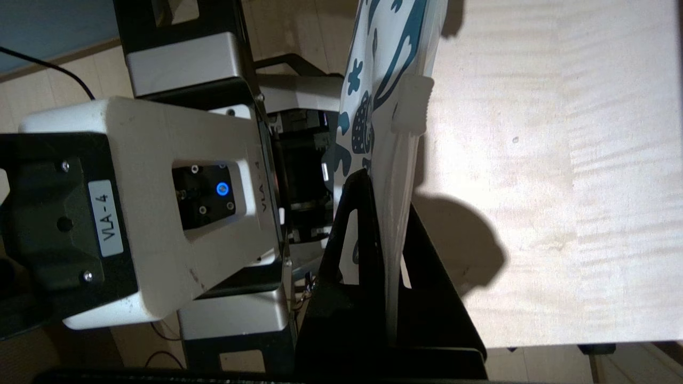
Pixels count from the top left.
### What's the distance from my viewpoint to point (568,187), in centimeters?
27.2

### Is point (328,99) more than 200 cm from where the picture was taken? Return a boolean.
false

### What's the difference between how far point (314,38) is and how far point (288,130) is from the camera, in centimeters?
15.8

### Out of point (213,48) and point (529,354), which one is the farther away?
point (529,354)

### is point (145,76) further away than 33 cm from cam
Return a boolean.
true

### need distance point (314,38) to point (145,76)
Use centimeters.
75.8

### How far are point (328,99) and point (529,354) from each other, in centimeters?
106.4

